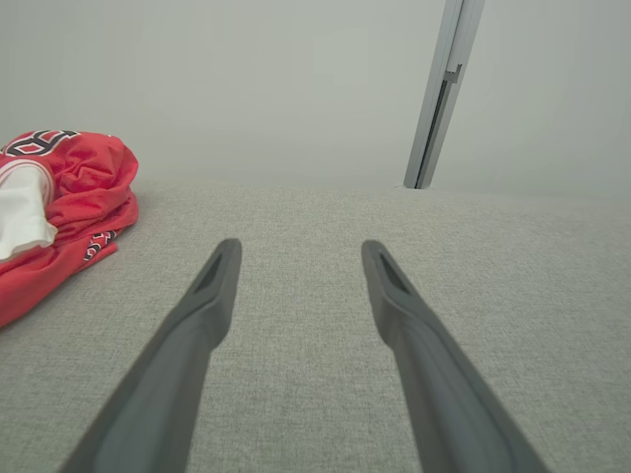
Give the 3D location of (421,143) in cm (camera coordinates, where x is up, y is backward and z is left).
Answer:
(20.6, -70.8, -23.5)

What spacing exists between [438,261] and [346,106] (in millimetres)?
478

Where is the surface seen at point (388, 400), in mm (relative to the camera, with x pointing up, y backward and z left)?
(-92, -183, -41)

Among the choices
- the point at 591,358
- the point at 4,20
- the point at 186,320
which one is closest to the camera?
the point at 186,320

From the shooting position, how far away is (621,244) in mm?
330

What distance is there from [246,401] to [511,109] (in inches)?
29.73

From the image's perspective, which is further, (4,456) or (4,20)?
(4,20)

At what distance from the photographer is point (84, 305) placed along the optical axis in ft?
0.737

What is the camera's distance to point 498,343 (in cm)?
21.7

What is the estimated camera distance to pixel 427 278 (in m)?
0.266

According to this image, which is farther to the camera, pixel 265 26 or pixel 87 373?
pixel 265 26

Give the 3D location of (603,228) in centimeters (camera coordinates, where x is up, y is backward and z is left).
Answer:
(0.9, -35.8, -32.6)

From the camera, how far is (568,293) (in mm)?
260

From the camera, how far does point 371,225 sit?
0.331 meters

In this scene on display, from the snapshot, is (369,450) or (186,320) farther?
(369,450)

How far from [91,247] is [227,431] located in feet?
0.631

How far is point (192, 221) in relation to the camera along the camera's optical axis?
1.074 ft

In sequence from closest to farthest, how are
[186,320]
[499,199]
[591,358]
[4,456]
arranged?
[186,320] < [4,456] < [591,358] < [499,199]

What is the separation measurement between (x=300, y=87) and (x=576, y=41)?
1.780 feet

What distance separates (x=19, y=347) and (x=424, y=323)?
24.8cm

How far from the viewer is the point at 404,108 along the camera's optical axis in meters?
0.663

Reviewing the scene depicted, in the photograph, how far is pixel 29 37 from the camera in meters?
0.583

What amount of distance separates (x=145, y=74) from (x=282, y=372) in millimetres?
675
